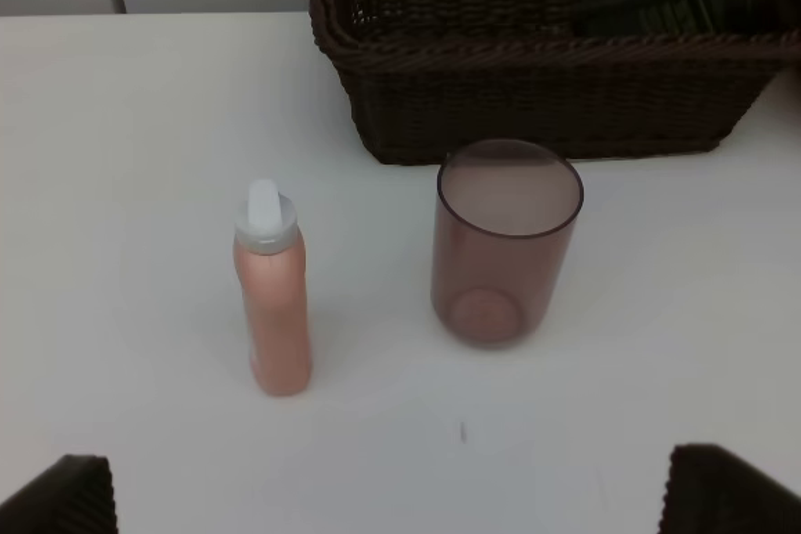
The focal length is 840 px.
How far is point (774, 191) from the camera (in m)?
0.540
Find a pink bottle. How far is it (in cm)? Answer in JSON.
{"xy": [270, 252], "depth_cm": 37.3}
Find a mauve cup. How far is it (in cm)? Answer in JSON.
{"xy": [511, 197], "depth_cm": 43.8}
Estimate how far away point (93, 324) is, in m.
0.471
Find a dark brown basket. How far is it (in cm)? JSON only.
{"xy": [443, 31], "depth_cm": 64.6}
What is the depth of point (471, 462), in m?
0.415
